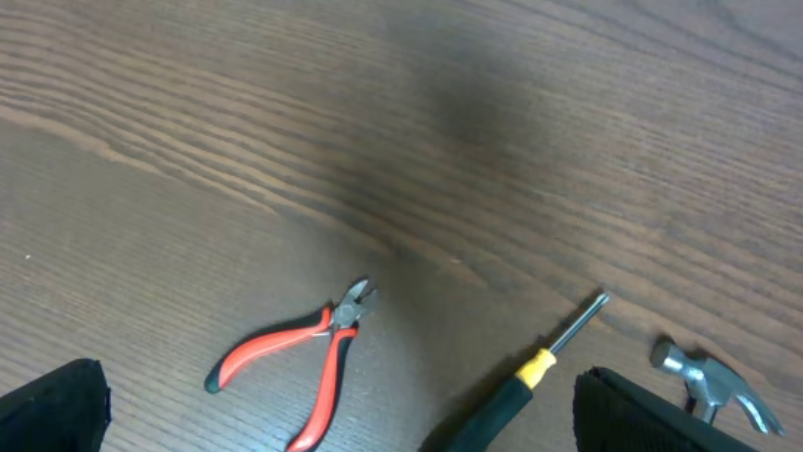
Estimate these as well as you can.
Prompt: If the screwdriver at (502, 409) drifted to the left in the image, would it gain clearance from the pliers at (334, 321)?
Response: no

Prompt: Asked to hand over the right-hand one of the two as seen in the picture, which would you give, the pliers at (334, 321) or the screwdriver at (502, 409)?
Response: the screwdriver

